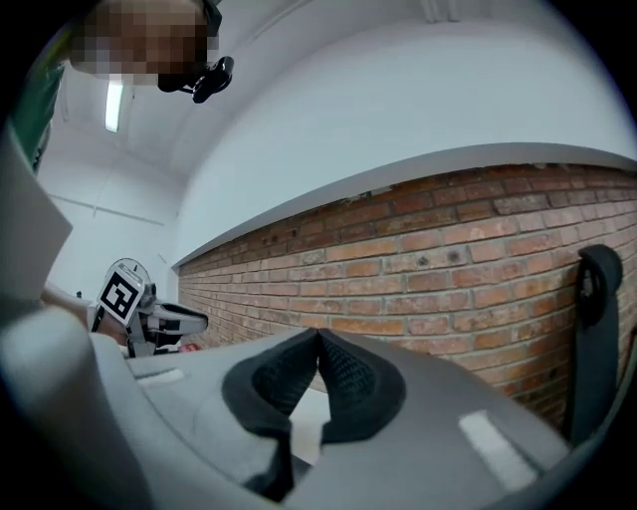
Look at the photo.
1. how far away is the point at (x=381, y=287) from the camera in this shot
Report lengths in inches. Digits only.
16.4
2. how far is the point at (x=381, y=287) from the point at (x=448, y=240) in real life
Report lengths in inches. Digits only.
9.1
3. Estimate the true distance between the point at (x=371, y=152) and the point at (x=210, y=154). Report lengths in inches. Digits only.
82.3
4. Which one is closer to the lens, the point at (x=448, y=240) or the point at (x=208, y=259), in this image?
point at (x=448, y=240)
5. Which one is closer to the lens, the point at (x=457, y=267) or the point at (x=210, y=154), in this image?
point at (x=457, y=267)
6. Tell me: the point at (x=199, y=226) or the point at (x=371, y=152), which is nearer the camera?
point at (x=371, y=152)
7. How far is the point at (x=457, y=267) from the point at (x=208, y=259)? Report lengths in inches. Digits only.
62.0
